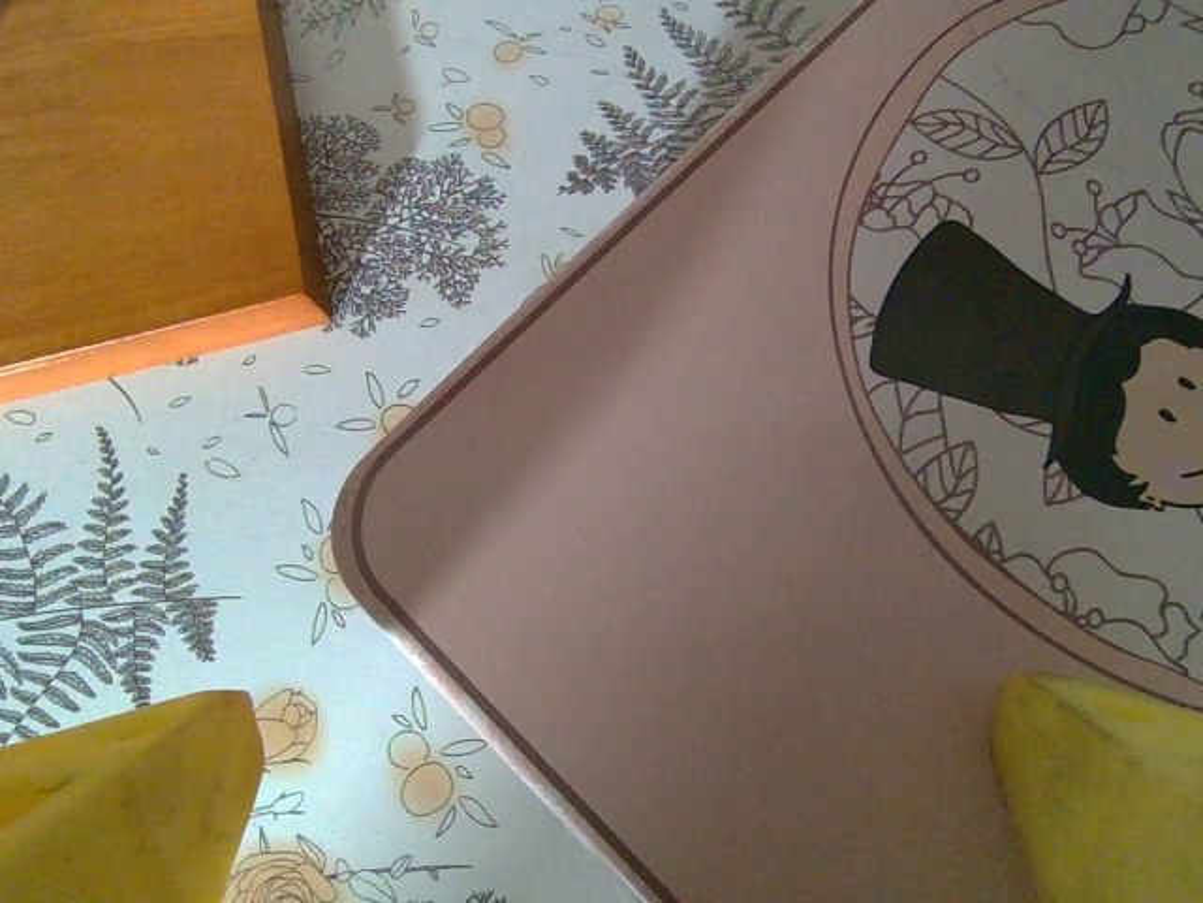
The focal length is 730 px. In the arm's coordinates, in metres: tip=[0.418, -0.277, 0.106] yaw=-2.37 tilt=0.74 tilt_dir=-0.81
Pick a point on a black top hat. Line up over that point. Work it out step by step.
Black top hat: at (970, 330)
Where the gripper would land: (622, 720)
Gap right in the picture: about 0.052 m
Gap up in the picture: about 0.054 m
Picture right, in the arm's axes = (cos(yaw), sin(yaw)) = (cos(-2.37), sin(-2.37)) = (-0.717, -0.697)
Picture up, in the arm's axes = (-sin(yaw), cos(yaw)) = (0.697, -0.717)
Move = gap right * picture right + gap up * picture up = 0.052 * (-0.717, -0.697) + 0.054 * (0.697, -0.717) = (0.000, -0.075) m
New position = tip + move = (0.418, -0.277) + (0.000, -0.075) = (0.418, -0.352) m
Length of the move = sqrt(0.000^2 + (-0.075)^2) = 0.075 m
Lined up before moving (within 0.02 m)? 0.075 >= 0.02, so no
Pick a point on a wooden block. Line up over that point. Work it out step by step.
Wooden block: at (156, 215)
Where the gripper would land: (622, 720)
Gap right in the picture: about -0.121 m
Gap up in the picture: about 0.125 m
Picture right, in the arm's axes = (cos(yaw), sin(yaw)) = (cos(-2.37), sin(-2.37)) = (-0.717, -0.697)
Picture up, in the arm's axes = (-sin(yaw), cos(yaw)) = (0.697, -0.717)
Move = gap right * picture right + gap up * picture up = -0.121 * (-0.717, -0.697) + 0.125 * (0.697, -0.717) = (0.174, -0.005) m
New position = tip + move = (0.418, -0.277) + (0.174, -0.005) = (0.592, -0.282) m
Length of the move = sqrt(0.174^2 + (-0.005)^2) = 0.174 m
Lined up before moving (within 0.02 m)? 0.174 >= 0.02, so no
